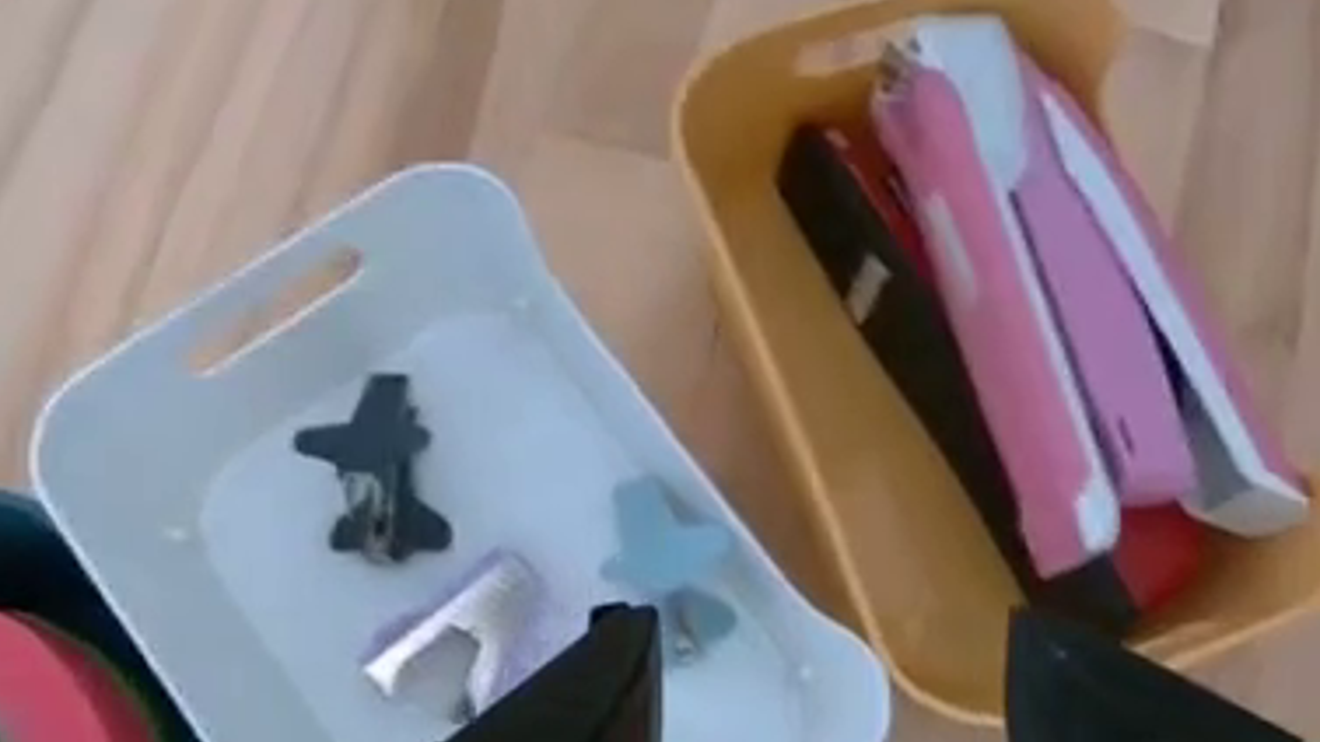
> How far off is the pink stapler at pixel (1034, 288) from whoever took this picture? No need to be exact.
Roughly 12 in from the viewpoint.
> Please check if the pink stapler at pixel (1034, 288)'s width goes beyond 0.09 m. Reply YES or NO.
NO.
